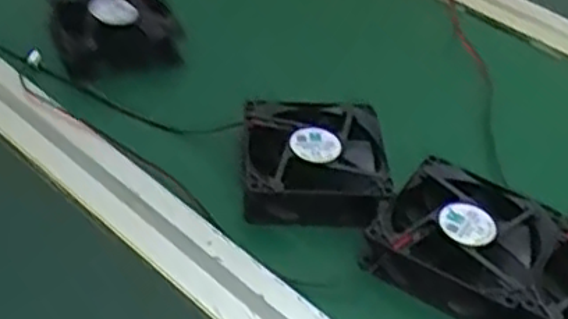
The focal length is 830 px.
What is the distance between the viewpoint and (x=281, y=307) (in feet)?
1.341

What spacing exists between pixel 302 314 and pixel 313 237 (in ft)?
0.184

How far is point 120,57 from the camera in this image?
0.542 meters

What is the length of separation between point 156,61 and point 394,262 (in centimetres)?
22.5

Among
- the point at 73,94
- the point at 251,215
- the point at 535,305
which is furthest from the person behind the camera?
the point at 73,94

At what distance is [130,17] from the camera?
0.555m

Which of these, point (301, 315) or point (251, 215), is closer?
point (301, 315)

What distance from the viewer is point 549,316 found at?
39.7cm

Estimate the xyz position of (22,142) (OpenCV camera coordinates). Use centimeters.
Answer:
(-15.7, -1.0, 48.8)

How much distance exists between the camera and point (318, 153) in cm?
46.4

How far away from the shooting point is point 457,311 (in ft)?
1.370

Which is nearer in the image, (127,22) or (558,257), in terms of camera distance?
(558,257)

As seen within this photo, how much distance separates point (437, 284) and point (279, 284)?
79mm

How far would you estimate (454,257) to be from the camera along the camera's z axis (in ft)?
1.389

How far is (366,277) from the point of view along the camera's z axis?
0.430 m

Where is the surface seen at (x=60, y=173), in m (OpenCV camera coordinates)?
(-0.139, 0.009, 0.507)

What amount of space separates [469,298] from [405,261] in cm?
3.6

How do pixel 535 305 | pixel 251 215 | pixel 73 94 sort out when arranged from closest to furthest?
pixel 535 305
pixel 251 215
pixel 73 94

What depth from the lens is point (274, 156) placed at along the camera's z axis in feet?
1.503

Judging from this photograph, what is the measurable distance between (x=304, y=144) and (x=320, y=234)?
0.054m

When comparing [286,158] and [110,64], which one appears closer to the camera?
[286,158]

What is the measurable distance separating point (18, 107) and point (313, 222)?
20.4cm

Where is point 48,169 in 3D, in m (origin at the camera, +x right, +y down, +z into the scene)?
(-0.146, 0.006, 0.505)
